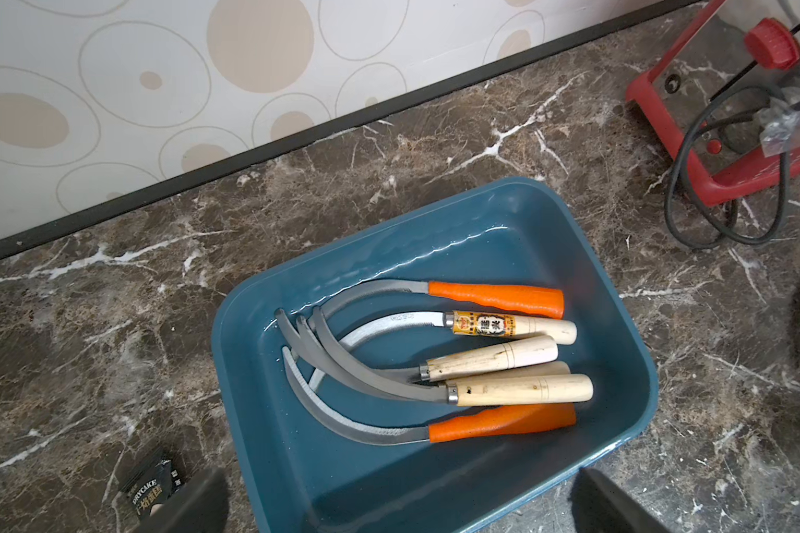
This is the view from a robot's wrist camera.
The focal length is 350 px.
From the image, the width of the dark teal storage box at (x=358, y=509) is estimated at 35.0 cm.
